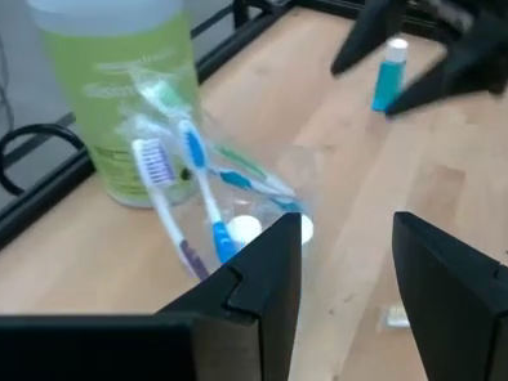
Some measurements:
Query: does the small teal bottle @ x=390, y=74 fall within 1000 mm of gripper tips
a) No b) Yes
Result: b
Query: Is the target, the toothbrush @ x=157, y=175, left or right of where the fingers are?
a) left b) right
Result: a
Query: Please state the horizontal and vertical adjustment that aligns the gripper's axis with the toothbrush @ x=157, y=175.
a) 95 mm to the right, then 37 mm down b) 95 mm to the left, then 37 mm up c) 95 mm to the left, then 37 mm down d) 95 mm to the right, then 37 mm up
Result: c
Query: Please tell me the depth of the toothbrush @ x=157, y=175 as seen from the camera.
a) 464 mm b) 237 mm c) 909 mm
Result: b
